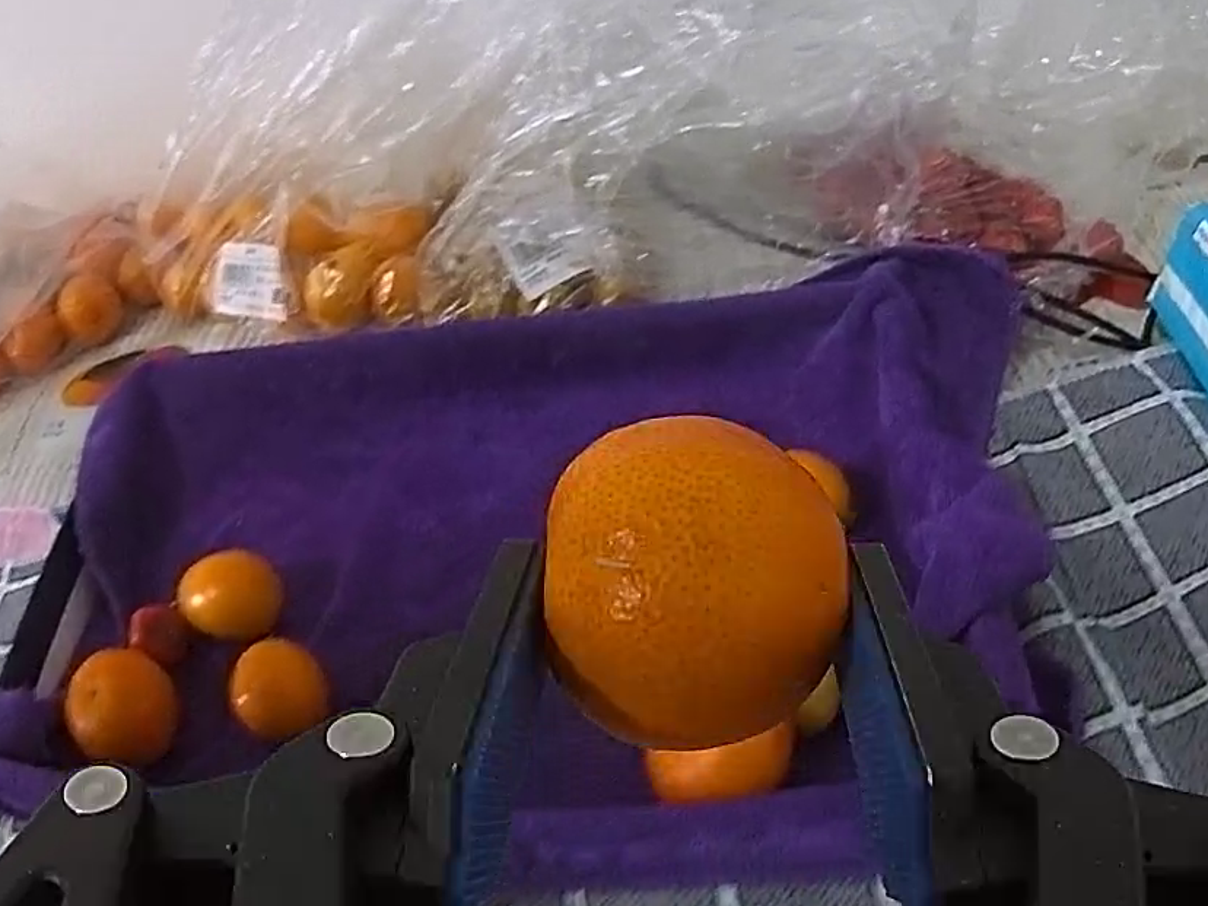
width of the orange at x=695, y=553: 3.6 centimetres
